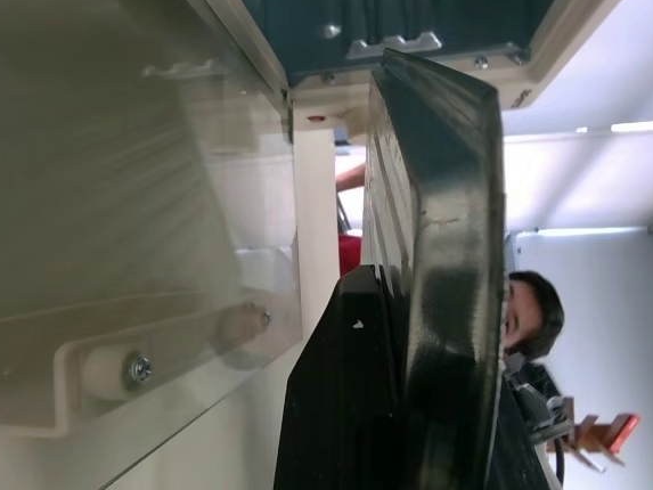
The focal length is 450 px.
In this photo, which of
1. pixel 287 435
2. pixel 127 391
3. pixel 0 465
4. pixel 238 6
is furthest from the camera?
pixel 238 6

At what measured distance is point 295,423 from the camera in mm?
61

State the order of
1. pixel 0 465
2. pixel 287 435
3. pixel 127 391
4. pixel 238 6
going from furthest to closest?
pixel 238 6
pixel 127 391
pixel 0 465
pixel 287 435

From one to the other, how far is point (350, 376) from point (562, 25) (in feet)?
0.752

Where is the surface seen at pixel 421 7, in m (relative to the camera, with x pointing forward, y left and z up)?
(0.269, -0.057, 0.144)

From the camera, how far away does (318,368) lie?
67 mm

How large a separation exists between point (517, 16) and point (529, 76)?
35 mm

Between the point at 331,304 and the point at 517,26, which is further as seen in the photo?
the point at 517,26

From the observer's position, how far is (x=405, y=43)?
27.2 cm

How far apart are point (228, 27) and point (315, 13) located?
0.091 metres

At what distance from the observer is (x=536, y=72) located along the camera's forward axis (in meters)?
0.259

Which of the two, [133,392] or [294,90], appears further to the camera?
[294,90]

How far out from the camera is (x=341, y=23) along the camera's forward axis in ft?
0.899

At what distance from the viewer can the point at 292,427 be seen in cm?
6.1

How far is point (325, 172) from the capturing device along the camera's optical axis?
0.608m

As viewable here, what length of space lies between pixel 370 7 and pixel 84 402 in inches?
10.14

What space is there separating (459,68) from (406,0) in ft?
0.174

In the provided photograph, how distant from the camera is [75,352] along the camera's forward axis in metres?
0.135

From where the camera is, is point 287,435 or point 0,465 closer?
point 287,435

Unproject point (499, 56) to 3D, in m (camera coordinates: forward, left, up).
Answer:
(0.263, -0.103, 0.113)

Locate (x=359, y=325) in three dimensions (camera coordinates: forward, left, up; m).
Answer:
(0.072, -0.005, -0.013)

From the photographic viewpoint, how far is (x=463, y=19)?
0.869 ft

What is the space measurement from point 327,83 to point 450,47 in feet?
0.254
